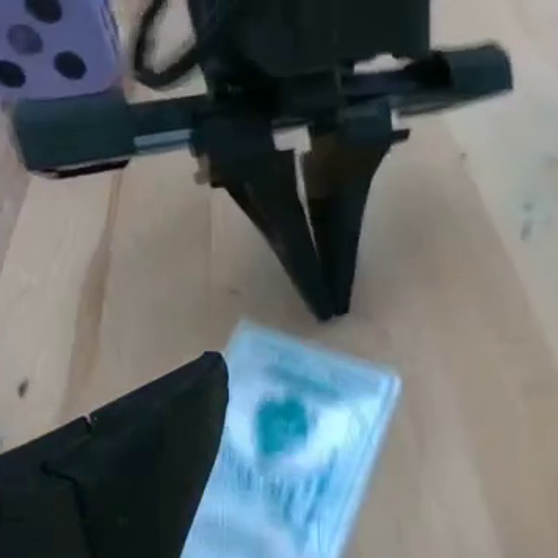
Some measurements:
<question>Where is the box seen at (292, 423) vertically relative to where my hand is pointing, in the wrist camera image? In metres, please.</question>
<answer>Shift 0.060 metres down to line up.</answer>
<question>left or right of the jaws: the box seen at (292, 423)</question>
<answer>From what I can see, left.</answer>
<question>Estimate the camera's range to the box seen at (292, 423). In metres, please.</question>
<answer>About 0.189 metres.</answer>
